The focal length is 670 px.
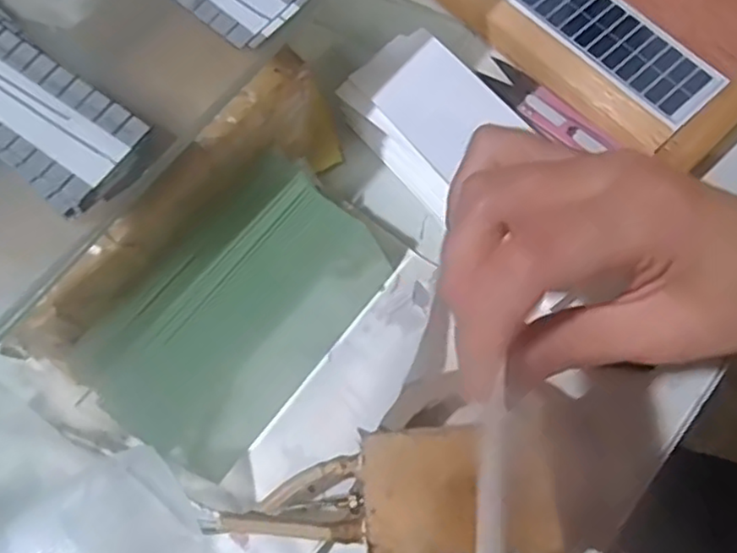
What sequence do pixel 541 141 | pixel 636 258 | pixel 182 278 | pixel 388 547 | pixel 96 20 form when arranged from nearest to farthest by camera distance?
pixel 636 258, pixel 541 141, pixel 388 547, pixel 96 20, pixel 182 278

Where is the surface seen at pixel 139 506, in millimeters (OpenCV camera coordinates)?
(-99, 100, 307)

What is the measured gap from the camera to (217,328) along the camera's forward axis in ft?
1.136

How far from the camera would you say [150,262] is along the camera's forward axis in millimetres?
315

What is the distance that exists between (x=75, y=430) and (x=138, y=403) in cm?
4.2

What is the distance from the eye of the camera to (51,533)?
0.298 m

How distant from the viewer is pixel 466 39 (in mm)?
406

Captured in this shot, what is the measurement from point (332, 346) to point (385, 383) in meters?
0.038

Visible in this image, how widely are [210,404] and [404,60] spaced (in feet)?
0.666

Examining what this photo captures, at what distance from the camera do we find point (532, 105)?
15.29 inches

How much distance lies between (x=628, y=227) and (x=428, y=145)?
17.0 centimetres

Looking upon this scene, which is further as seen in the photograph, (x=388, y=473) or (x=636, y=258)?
(x=388, y=473)

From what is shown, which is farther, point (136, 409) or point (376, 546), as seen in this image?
point (136, 409)

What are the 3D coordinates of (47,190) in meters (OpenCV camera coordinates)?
(-0.120, -0.033, 0.259)

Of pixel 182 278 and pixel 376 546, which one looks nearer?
pixel 376 546

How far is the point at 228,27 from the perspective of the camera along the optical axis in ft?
0.939

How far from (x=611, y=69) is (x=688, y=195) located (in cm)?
21.2

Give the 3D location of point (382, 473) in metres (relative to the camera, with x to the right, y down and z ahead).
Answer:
(0.006, 0.079, 0.278)

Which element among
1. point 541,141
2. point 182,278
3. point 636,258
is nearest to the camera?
point 636,258

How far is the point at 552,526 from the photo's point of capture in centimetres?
26.8

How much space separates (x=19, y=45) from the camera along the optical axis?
0.915 feet

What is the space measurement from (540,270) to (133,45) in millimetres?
220

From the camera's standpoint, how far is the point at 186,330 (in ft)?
1.113
